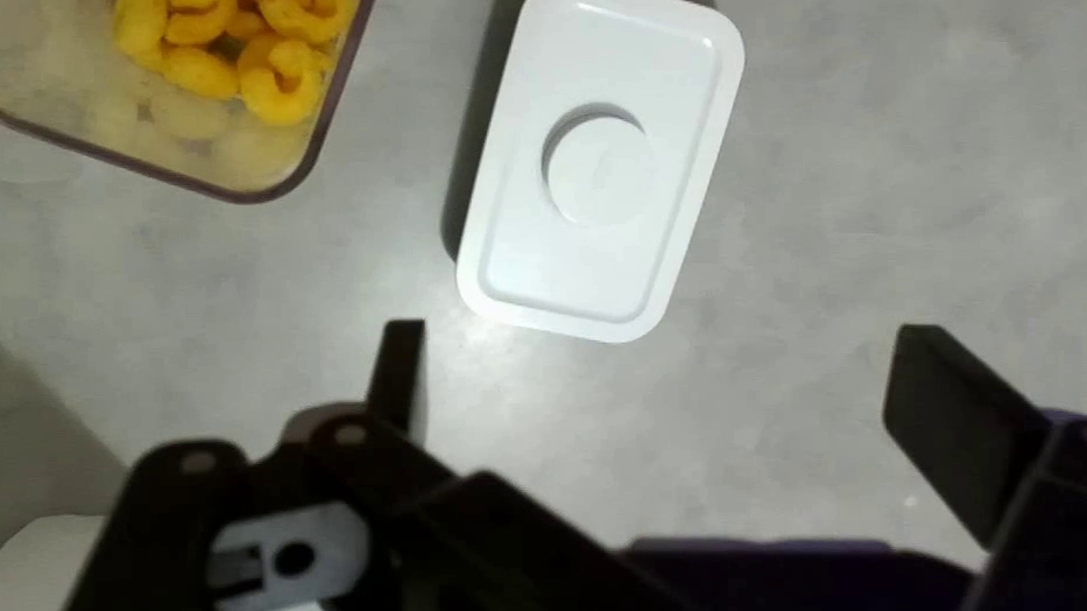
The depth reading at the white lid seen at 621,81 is 0.38 meters.
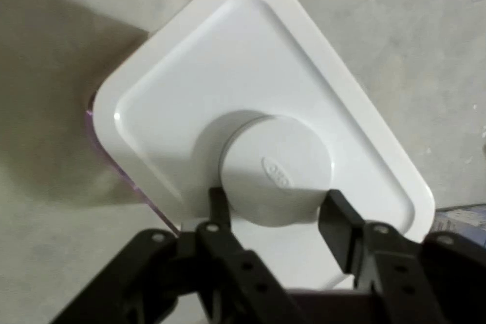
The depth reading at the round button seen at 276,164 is 0.16 meters.
